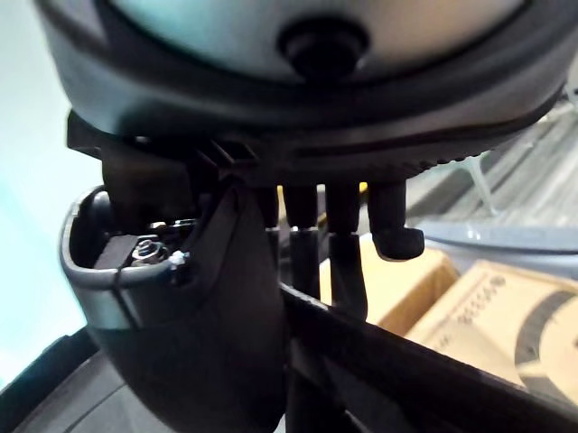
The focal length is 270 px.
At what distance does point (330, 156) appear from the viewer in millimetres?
65

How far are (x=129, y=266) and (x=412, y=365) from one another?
0.205 feet

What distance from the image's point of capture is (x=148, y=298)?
0.05m

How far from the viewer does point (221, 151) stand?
6.3 cm

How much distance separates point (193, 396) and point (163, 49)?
71mm

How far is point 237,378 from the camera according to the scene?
0.214 feet

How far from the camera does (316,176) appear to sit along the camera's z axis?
7.3 centimetres

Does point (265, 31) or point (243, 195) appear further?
point (243, 195)

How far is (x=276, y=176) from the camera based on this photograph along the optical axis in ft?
0.24

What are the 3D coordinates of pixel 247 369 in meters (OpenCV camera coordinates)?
(-0.012, 0.037, 0.067)

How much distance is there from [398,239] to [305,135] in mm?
91

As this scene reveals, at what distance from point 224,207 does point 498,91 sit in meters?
0.06

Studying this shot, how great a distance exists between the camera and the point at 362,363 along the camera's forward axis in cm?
6.7

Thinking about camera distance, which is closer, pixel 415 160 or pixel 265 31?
pixel 265 31

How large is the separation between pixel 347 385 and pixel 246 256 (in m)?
0.04

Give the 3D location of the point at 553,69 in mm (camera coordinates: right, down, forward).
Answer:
(54, -31, 55)

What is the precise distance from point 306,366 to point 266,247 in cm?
3.6

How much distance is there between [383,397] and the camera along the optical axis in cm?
6.3

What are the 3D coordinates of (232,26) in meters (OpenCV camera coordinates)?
(-0.010, -0.031, 0.044)

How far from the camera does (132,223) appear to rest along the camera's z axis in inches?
2.38
